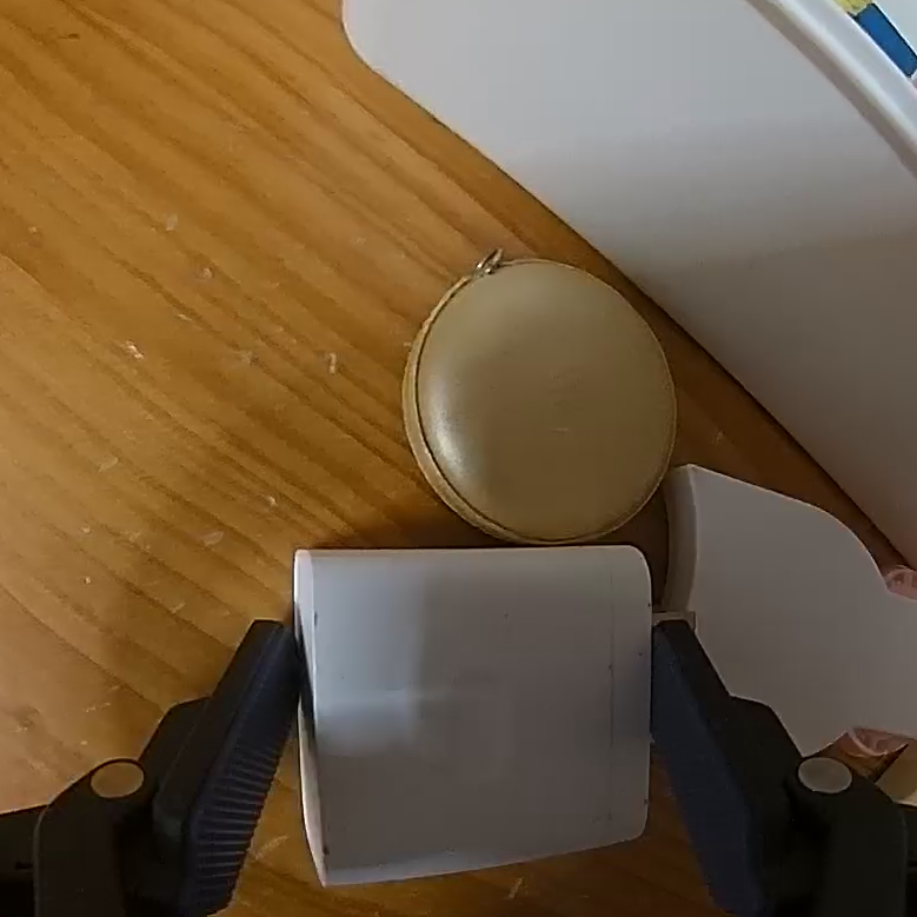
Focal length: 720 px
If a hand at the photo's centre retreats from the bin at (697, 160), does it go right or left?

left

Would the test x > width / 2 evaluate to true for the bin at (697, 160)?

yes

